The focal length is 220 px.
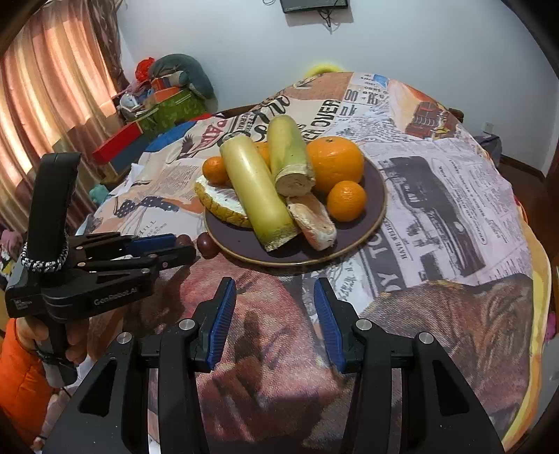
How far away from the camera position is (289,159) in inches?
6.27

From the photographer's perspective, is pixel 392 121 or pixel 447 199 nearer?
pixel 447 199

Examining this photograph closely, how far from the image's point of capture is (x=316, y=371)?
0.11m

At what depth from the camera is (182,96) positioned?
129.5 centimetres

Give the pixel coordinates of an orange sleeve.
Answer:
(19,376)

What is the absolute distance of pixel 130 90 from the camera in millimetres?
1267

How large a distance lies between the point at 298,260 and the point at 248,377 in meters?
0.09

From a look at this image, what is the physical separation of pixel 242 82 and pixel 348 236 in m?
1.62

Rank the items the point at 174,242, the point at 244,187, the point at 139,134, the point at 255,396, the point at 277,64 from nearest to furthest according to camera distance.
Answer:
the point at 255,396 → the point at 244,187 → the point at 174,242 → the point at 139,134 → the point at 277,64

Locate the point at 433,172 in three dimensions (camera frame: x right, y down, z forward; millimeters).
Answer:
(201, -74, 208)

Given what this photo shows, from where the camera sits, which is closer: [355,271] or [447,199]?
[355,271]

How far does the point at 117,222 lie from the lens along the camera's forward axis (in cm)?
31.2

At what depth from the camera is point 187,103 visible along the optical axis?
1.34 meters

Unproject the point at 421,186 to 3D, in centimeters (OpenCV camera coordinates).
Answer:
(16.7, -5.1, 19.8)

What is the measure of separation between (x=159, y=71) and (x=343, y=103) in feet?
5.25

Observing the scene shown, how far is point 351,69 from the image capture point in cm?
102.2

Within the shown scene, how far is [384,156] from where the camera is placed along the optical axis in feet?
0.79

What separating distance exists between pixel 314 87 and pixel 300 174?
1.619ft
